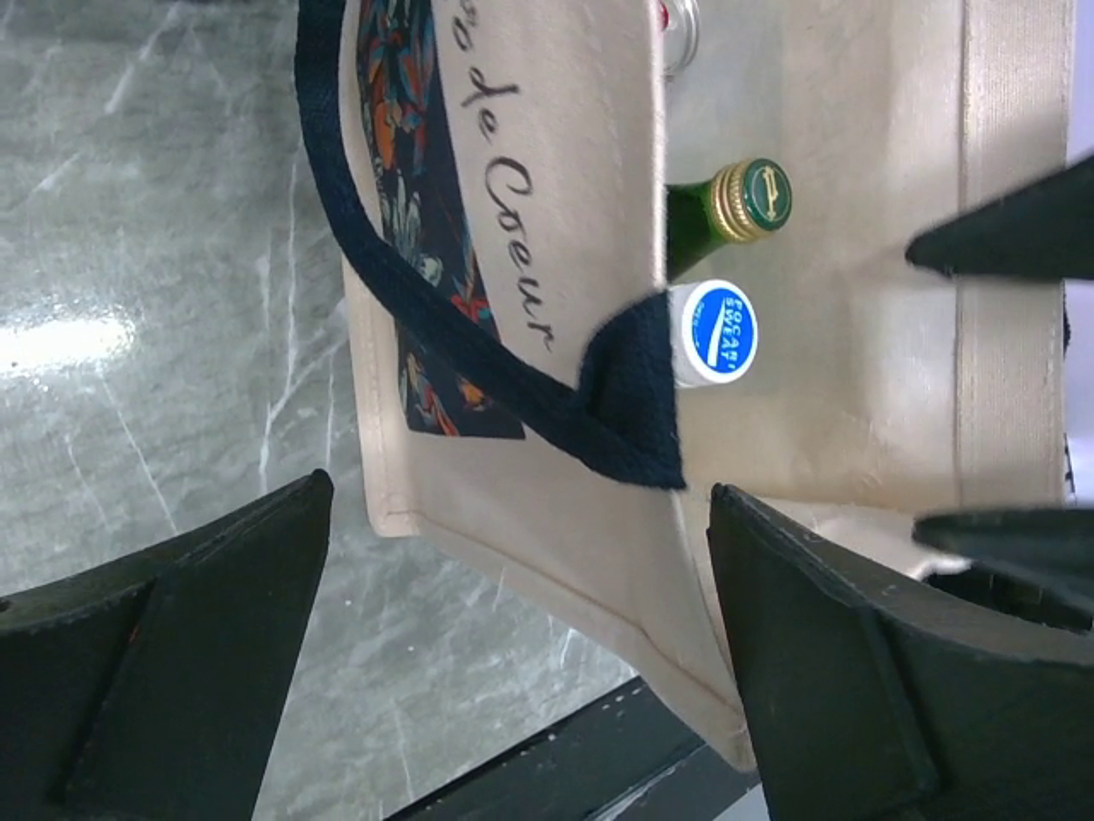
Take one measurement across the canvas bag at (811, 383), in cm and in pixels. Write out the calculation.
Physical size ≈ 29.1 cm
Edges: (356, 383), (1058, 383)
Size in pixels = 1058 − 356 = 702 px
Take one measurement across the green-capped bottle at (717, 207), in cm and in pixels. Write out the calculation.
Physical size ≈ 2.5 cm
Edges: (705, 181), (734, 243)
Size in pixels = √((734 − 705)² + (243 − 181)²) = 68 px
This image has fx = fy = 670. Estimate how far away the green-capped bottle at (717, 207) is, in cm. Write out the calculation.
Distance = focal length × physical size / size in pixels = 670 × 2.5 / 68 = 24.6 cm
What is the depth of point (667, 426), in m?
0.130
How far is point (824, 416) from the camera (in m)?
0.254
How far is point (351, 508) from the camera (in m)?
0.343
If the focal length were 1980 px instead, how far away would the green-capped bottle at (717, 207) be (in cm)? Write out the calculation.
Distance = focal length × physical size / size in pixels = 1980 × 2.5 / 68 = 72.8 cm
